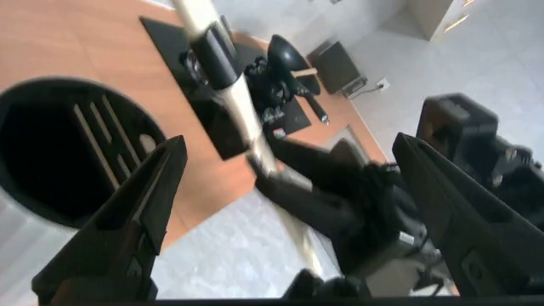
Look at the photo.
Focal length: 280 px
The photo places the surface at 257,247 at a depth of 1.81 m.
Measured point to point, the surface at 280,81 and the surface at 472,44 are 1.69 m apart.
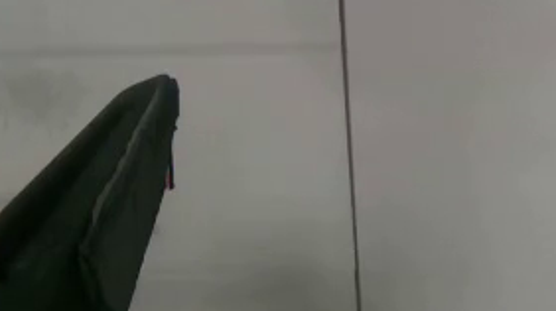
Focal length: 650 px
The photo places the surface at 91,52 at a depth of 0.36 m.
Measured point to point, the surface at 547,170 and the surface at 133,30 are 0.28 m apart.
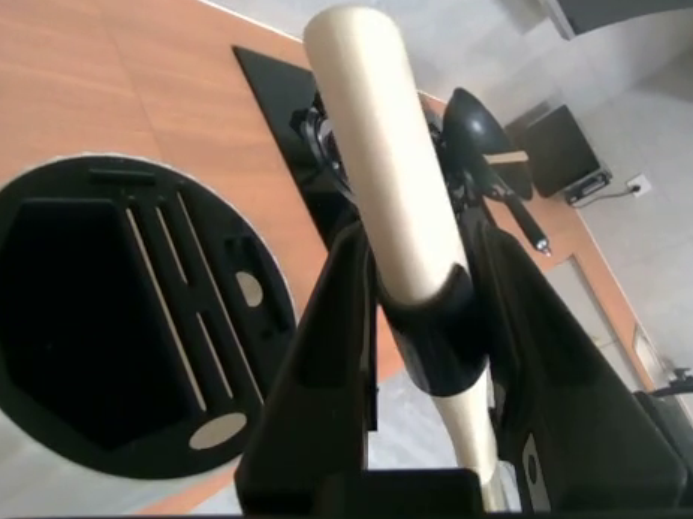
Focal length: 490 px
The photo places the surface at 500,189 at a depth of 1.00 m.
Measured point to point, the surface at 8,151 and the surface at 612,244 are 2.23 m apart.
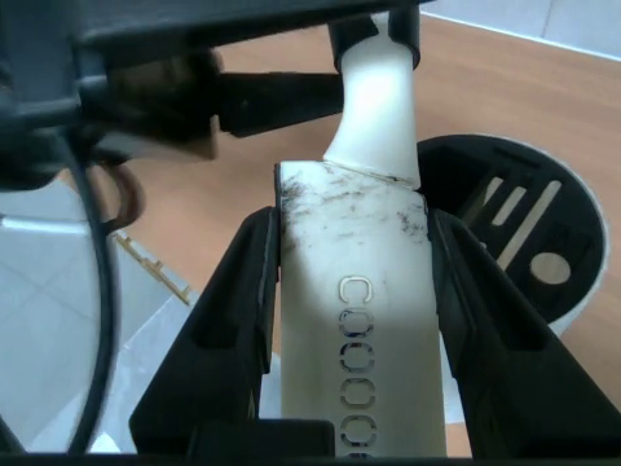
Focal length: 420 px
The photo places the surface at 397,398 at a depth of 0.10 m.
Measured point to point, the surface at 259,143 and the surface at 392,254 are 0.59 m apart.
